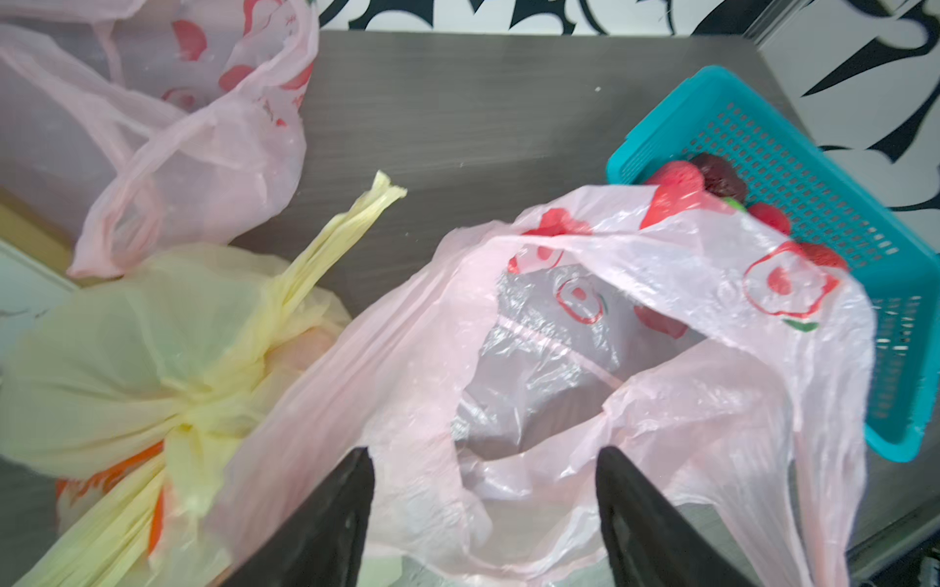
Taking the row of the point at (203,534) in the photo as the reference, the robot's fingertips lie above it.
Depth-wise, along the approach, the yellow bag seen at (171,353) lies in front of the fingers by 7.6 centimeters.
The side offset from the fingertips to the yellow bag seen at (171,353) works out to 15.9 centimeters left.
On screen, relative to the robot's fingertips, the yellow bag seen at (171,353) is higher.
